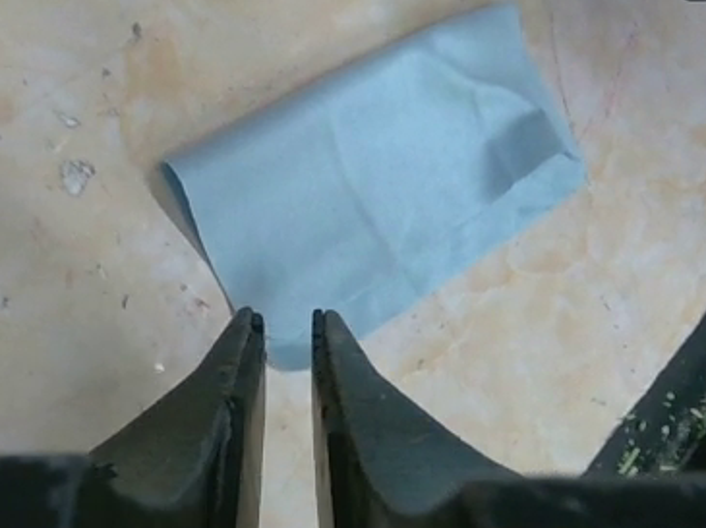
Between the point at column 308, row 153 and the point at column 645, row 298, the one that lies farther from the camera is the point at column 645, row 298.
A straight line from the point at column 161, row 91 to the point at column 610, row 428 would be 7 inches long.
The picture puts the point at column 120, row 366 at a depth of 7 inches.
The camera's distance to the point at column 409, row 354 comes out to 9 inches.
